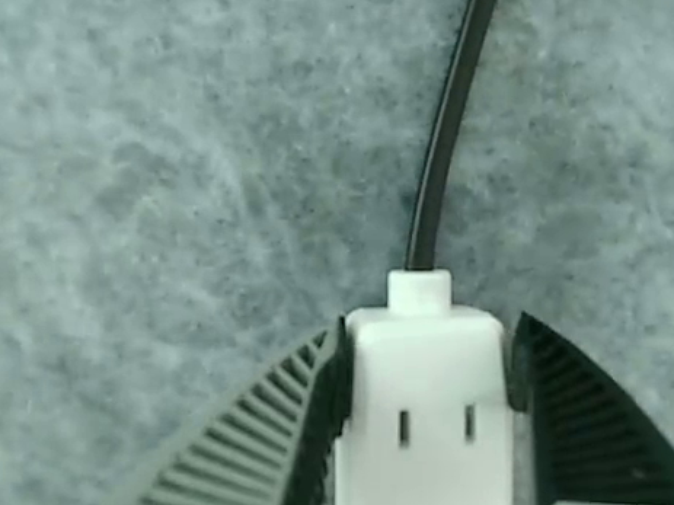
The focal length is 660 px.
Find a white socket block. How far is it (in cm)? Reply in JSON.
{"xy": [422, 453], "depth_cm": 11.3}
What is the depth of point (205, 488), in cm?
8.2
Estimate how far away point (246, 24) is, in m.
0.115
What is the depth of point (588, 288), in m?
0.137
